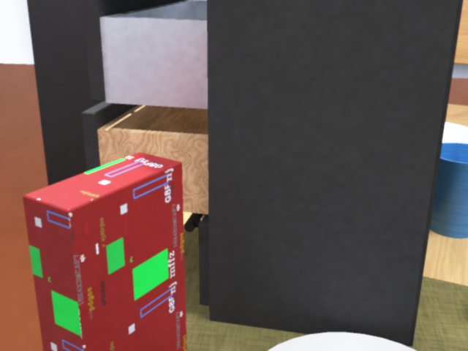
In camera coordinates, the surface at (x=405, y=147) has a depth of 40.1 cm.
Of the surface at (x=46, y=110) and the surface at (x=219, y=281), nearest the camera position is the surface at (x=219, y=281).
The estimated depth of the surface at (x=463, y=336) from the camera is 47.3 cm.
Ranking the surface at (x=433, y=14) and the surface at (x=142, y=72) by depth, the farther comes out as the surface at (x=142, y=72).
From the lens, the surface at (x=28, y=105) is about 384.9 cm away.
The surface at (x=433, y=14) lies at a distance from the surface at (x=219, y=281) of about 26.5 cm.
